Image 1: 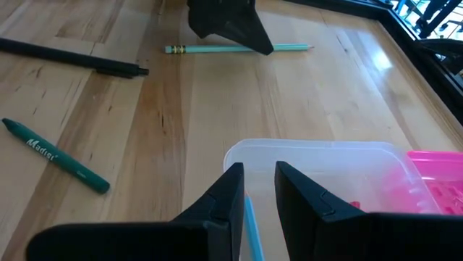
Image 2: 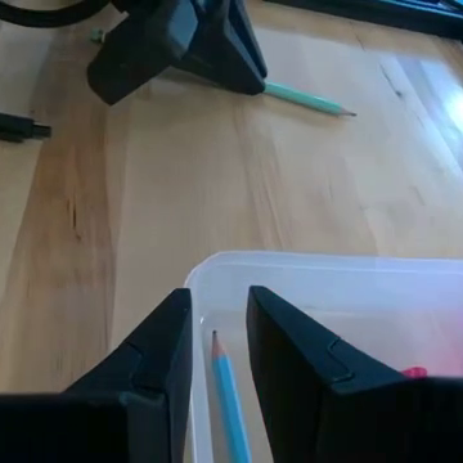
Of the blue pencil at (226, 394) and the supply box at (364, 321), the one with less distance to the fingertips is the blue pencil.
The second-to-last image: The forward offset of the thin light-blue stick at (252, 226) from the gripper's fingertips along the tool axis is 2.3 cm.
